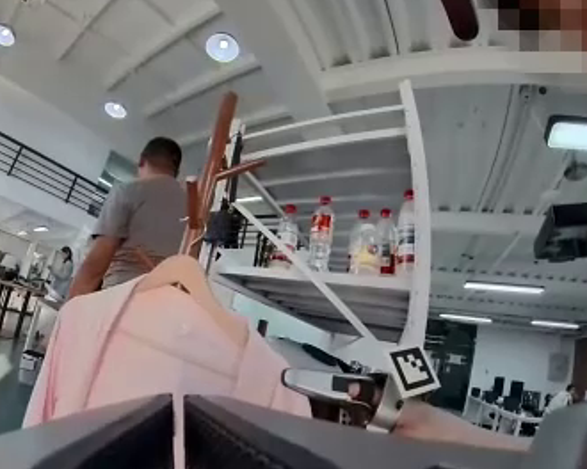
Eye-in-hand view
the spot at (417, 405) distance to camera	28.1 cm
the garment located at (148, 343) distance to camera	33.5 cm
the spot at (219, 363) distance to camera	33.8 cm
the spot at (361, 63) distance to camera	175.9 cm
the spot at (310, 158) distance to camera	99.3 cm
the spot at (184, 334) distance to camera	34.3 cm
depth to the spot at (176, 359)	33.1 cm
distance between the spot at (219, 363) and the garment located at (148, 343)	11.4 cm
